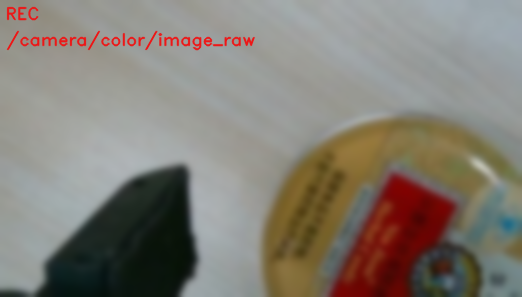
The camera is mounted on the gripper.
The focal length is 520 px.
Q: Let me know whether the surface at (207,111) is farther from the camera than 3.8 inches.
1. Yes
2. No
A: 1
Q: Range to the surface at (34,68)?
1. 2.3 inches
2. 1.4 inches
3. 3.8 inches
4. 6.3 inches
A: 4
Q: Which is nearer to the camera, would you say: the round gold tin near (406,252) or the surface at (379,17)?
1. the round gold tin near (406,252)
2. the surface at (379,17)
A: 1
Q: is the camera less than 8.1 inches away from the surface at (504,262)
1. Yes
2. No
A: 1
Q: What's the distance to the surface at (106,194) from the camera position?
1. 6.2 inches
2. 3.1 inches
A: 1
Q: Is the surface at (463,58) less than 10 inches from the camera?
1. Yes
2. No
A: 1
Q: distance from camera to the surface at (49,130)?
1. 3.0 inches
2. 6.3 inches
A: 2
